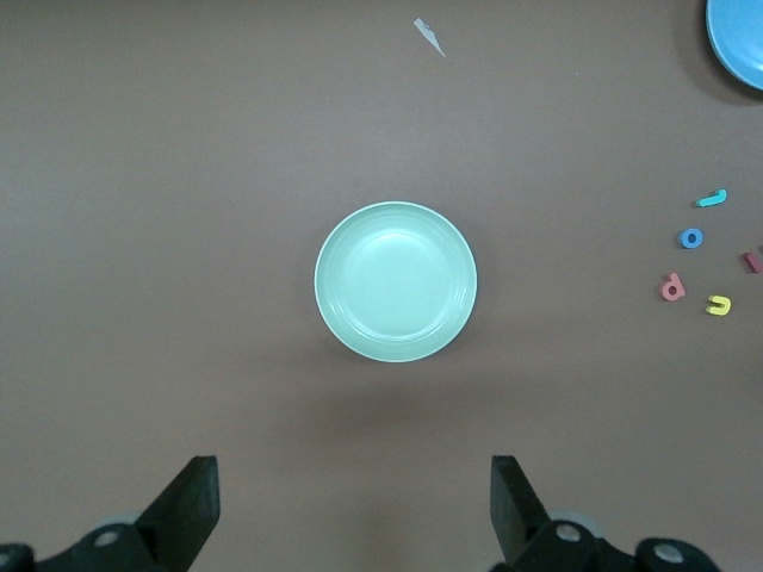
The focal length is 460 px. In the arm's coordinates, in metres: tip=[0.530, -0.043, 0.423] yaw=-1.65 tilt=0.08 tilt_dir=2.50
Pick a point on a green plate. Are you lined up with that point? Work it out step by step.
Green plate: pixel (396, 271)
Spot straight below the gripper: (392, 286)
Offset right in the picture ≈ 0.005 m
Offset up in the picture ≈ 0.020 m
Picture right, in the arm's axes = (cos(yaw), sin(yaw)) = (cos(-1.65), sin(-1.65)) = (-0.079, -0.997)
Picture up, in the arm's axes = (-sin(yaw), cos(yaw)) = (0.997, -0.079)
Move = offset right × picture right + offset up × picture up = 0.005 × (-0.079, -0.997) + 0.020 × (0.997, -0.079) = (0.020, -0.007) m
Target = tip + move = (0.530, -0.043) + (0.020, -0.007) = (0.550, -0.050) m
Distance to move = √(0.020² + (-0.007)²) = 0.021 m
Lined up (within 0.02 m)? 0.021 ≥ 0.02, so no
